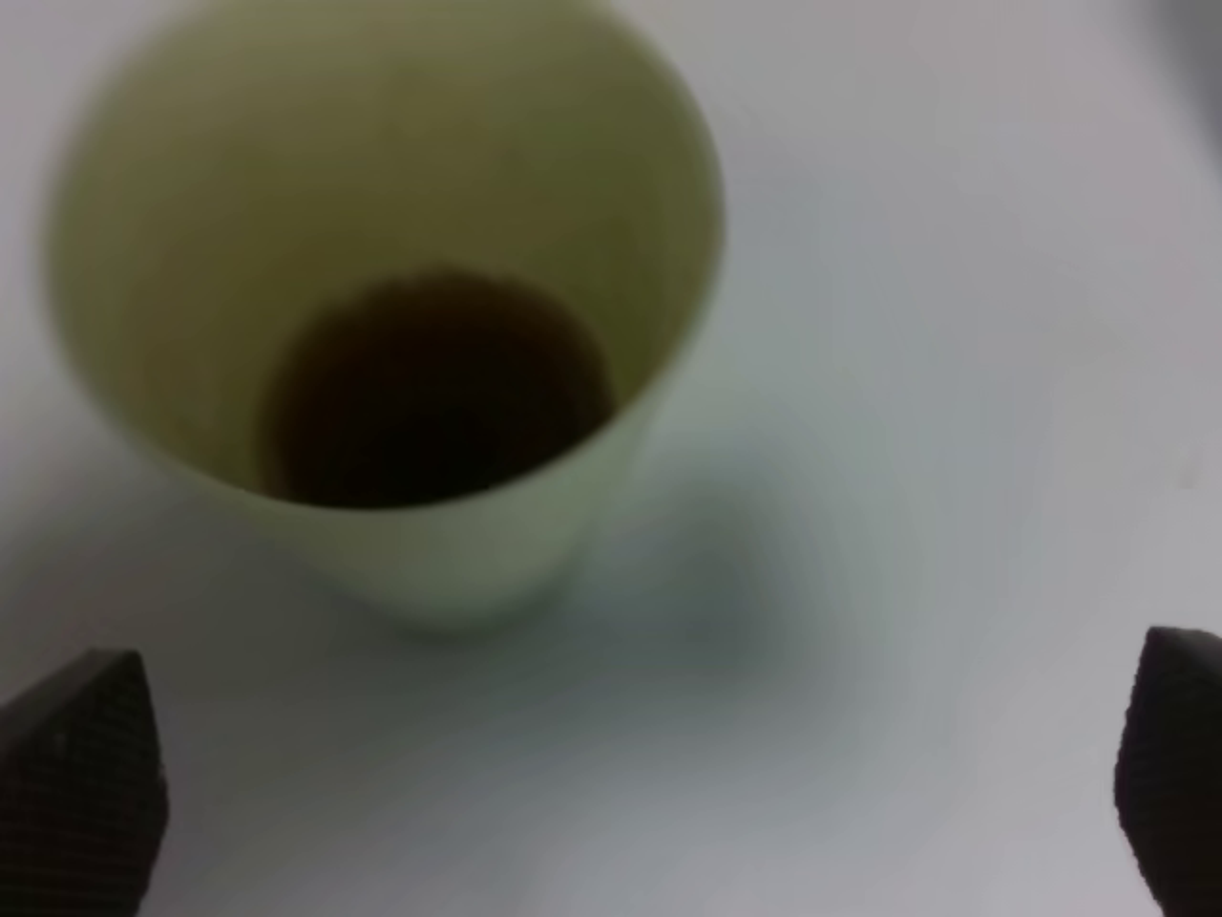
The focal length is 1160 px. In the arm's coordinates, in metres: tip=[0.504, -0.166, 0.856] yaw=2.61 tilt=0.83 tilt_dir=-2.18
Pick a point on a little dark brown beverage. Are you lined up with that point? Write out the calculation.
Little dark brown beverage: pixel (430, 392)
Going straight down, the gripper lands at: (575, 847)
Gap right in the picture ≈ -0.028 m
Gap up in the picture ≈ 0.080 m
Picture right, in the arm's axes = (cos(yaw), sin(yaw)) = (cos(2.61), sin(2.61)) = (-0.862, 0.507)
Picture up, in the arm's axes = (-sin(yaw), cos(yaw)) = (-0.507, -0.862)
Move = gap right × picture right + gap up × picture up = -0.028 × (-0.862, 0.507) + 0.080 × (-0.507, -0.862) = (-0.016, -0.083) m
New position = tip + move = (0.504, -0.166) + (-0.016, -0.083) = (0.488, -0.249) m
Distance to move = √((-0.016)² + (-0.083)²) = 0.085 m
Lined up (within 0.02 m)? 0.085 ≥ 0.02, so no
